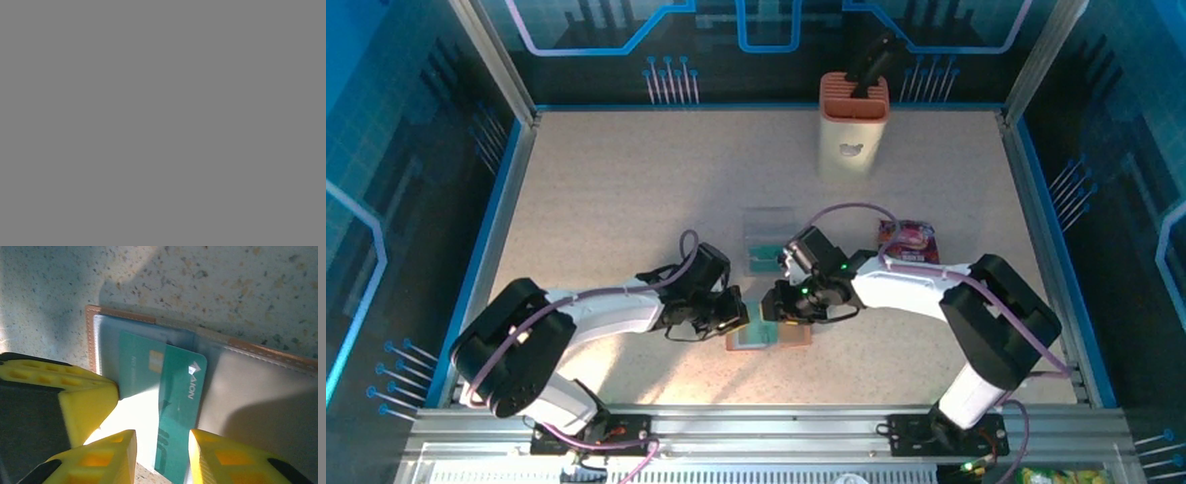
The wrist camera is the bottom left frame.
| TCP centering move for the teal credit card located at (181, 410) | 0.01 m to the right, 0.00 m up |
| camera range to the teal credit card located at (181, 410) | 0.10 m |
